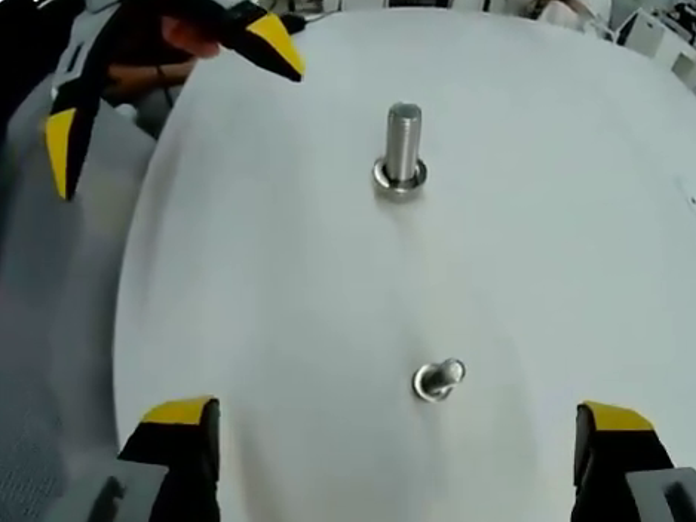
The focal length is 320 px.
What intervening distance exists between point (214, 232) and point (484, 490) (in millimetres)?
239

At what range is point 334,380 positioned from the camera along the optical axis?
161mm

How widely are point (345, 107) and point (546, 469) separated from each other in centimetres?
32.0

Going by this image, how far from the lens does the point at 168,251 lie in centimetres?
21.4

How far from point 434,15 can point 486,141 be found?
13.87 inches

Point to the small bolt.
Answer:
[437, 378]

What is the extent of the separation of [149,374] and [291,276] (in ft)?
0.399

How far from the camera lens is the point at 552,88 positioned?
11.10 inches

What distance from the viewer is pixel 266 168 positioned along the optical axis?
24.0 centimetres

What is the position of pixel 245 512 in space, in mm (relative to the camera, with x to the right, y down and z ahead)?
(-63, 139, 128)

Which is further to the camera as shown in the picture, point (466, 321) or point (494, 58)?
point (494, 58)

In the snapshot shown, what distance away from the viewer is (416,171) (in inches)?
7.92

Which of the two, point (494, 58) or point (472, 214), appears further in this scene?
point (494, 58)

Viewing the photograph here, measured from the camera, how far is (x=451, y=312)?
172mm

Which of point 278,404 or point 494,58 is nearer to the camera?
point 278,404

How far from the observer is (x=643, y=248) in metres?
0.176

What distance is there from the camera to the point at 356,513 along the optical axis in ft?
0.411

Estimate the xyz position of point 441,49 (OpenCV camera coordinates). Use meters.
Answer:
(0.110, -0.273, 0.325)
